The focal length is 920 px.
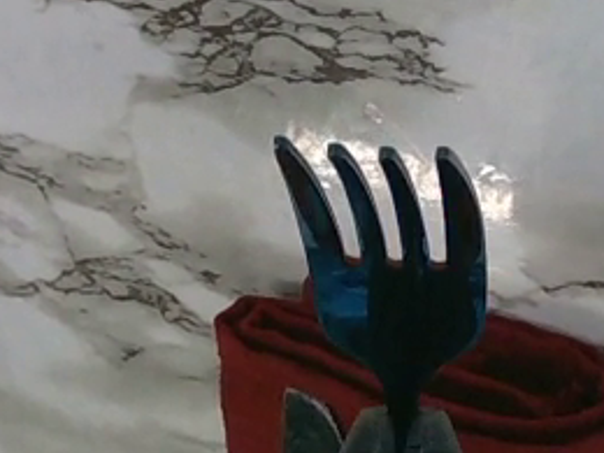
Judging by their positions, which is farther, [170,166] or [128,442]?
[128,442]

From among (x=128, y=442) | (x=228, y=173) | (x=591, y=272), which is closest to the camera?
(x=591, y=272)

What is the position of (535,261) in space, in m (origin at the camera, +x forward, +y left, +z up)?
(0.188, -0.049, -0.007)

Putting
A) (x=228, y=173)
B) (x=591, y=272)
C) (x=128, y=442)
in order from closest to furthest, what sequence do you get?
1. (x=591, y=272)
2. (x=228, y=173)
3. (x=128, y=442)

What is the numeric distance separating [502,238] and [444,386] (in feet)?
0.112

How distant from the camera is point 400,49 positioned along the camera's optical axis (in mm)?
185

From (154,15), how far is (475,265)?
0.110 meters

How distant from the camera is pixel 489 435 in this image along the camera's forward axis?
16.9 centimetres

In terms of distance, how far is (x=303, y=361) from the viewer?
0.192 metres

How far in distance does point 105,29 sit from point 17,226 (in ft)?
0.199

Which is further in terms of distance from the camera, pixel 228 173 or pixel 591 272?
pixel 228 173

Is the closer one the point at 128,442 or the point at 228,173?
the point at 228,173

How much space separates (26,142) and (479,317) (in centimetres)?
14.2

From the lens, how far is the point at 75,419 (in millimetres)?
262

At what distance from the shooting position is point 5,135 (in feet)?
0.768

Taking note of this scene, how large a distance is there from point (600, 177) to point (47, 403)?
16.7 cm

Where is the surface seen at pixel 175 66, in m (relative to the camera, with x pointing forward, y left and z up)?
(0.208, 0.026, 0.034)

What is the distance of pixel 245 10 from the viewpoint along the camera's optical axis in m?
0.196

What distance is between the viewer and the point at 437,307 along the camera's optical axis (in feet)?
0.416

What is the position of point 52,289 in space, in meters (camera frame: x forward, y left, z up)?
(0.246, 0.063, -0.017)

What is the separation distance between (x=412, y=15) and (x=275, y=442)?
0.319ft

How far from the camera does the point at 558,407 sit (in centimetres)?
17.3

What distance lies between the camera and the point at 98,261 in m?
0.237
